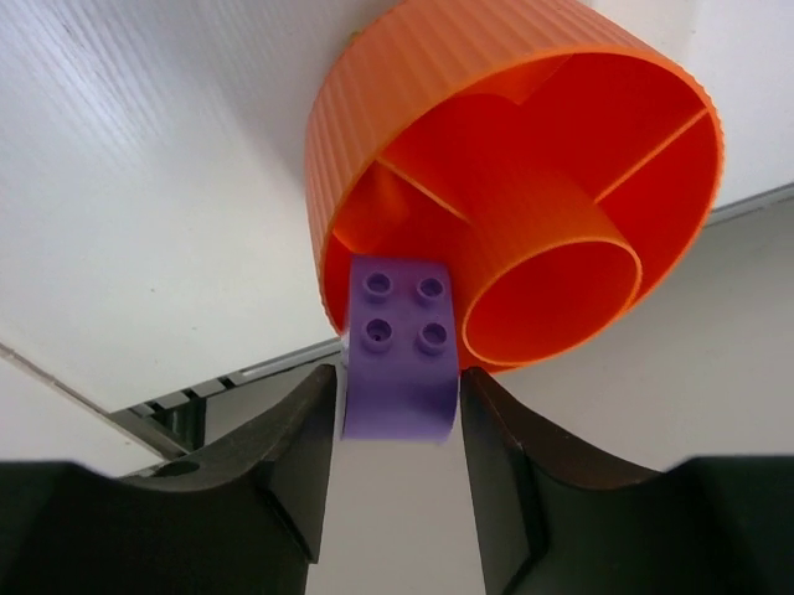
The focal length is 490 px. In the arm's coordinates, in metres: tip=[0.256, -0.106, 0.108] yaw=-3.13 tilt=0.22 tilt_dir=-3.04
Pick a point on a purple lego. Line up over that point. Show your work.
Purple lego: pixel (401, 321)
Where the gripper would land: (396, 374)
Gap right in the picture ≈ 0.003 m
Gap up in the picture ≈ 0.017 m
Picture right, in the arm's axes = (cos(yaw), sin(yaw)) = (cos(-3.13), sin(-3.13)) = (-1.000, -0.012)
Picture up, in the arm's axes = (-sin(yaw), cos(yaw)) = (0.012, -1.000)
Move = gap right · picture right + gap up · picture up = 0.003 · (-1.000, -0.012) + 0.017 · (0.012, -1.000) = (-0.003, -0.017) m
New position = tip + move = (0.256, -0.106) + (-0.003, -0.017) = (0.253, -0.123) m
Length of the move = √((-0.003)² + (-0.017)²) = 0.017 m
Lined up to begin with (within 0.02 m)? 0.017 < 0.02, so yes
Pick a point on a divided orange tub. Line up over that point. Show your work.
Divided orange tub: pixel (509, 141)
Where the gripper would land: (396, 374)
Gap right in the picture ≈ 0.055 m
Gap up in the picture ≈ 0.035 m
Picture right, in the arm's axes = (cos(yaw), sin(yaw)) = (cos(-3.13), sin(-3.13)) = (-1.000, -0.012)
Picture up, in the arm's axes = (-sin(yaw), cos(yaw)) = (0.012, -1.000)
Move = gap right · picture right + gap up · picture up = 0.055 · (-1.000, -0.012) + 0.035 · (0.012, -1.000) = (-0.055, -0.036) m
New position = tip + move = (0.256, -0.106) + (-0.055, -0.036) = (0.201, -0.142) m
Length of the move = √((-0.055)² + (-0.036)²) = 0.066 m
Lined up to begin with (within 0.02 m)? 0.066 ≥ 0.02, so no
